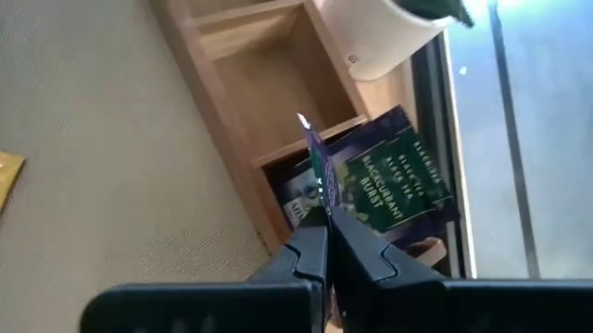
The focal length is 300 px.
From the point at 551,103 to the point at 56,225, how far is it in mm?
2116

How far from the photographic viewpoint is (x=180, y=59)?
181 mm

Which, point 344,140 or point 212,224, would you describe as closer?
point 344,140

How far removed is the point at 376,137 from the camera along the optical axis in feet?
0.49

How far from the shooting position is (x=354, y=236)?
0.258ft

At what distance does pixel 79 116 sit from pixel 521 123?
72.40 inches

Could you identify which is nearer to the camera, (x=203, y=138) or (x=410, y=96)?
(x=203, y=138)

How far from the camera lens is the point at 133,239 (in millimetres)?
161

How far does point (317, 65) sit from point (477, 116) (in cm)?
150.2

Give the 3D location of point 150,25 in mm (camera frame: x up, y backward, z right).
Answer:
(89, -184, -93)

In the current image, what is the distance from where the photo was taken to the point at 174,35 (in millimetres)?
172

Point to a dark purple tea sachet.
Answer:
(315, 157)

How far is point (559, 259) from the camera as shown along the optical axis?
1.42 meters

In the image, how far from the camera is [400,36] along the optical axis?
17.7 centimetres

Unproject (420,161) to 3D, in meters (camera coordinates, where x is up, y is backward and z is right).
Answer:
(0.003, -0.147, 0.059)

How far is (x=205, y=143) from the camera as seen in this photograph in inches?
7.21

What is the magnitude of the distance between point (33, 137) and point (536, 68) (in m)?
2.11

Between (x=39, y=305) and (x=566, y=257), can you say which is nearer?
(x=39, y=305)
